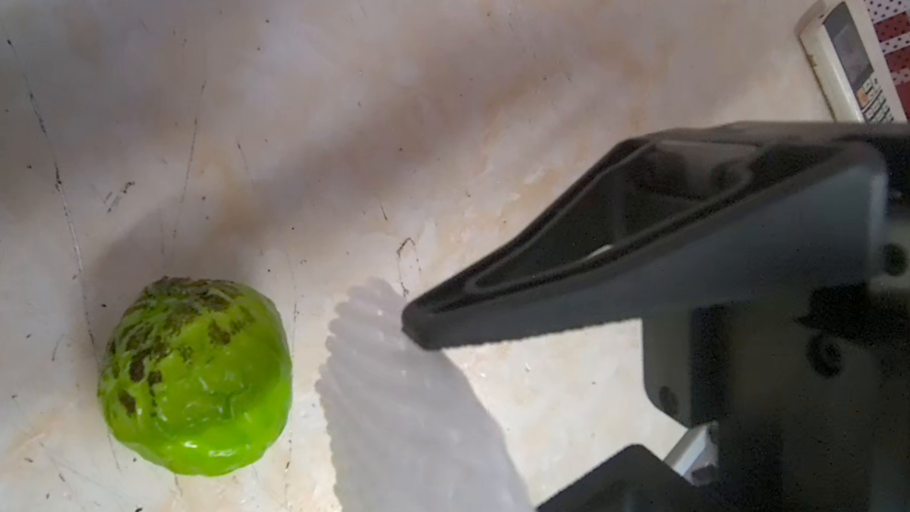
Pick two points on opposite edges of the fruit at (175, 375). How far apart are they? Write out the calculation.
Actual size: about 6.3 cm
Edges: (102, 371), (290, 383)
Size in the image = sqrt((290 - 102)^2 + (383 - 371)^2) = 188 px
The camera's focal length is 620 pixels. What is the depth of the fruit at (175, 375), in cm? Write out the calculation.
Distance = focal length * actual size / size in the image = 620 * 6.3 / 188 = 20.8 cm
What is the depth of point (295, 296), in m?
0.29
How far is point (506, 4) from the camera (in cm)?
35.4
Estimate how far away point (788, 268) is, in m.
0.11
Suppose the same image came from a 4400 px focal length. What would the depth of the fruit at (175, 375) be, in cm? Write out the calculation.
Distance = focal length * actual size / size in the image = 4400 * 6.3 / 188 = 147.4 cm
